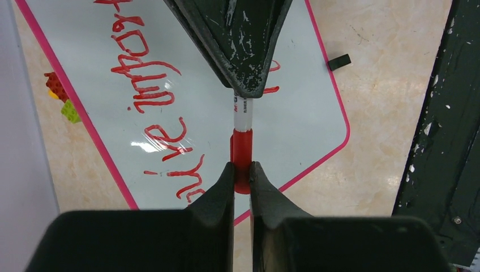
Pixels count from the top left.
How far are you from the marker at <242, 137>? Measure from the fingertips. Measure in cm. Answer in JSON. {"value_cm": 2.5}
